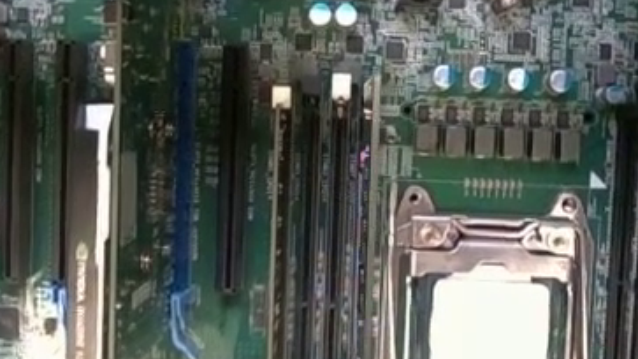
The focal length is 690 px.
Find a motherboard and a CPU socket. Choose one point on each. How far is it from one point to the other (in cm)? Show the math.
Motherboard: pixel (199, 168), depth: about 25.9 cm
CPU socket: pixel (489, 291), depth: about 25.0 cm
Gap across the image: about 11.5 cm
Depth gap = 25.9 - 25.0 = 0.9 cm
Distance = sqrt(gap across the image^2 + depth gap^2) = sqrt(11.5^2 + 0.9^2) = 11.5 cm
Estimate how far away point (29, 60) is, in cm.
25.5
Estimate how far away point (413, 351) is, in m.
0.254
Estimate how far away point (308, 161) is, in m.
0.251
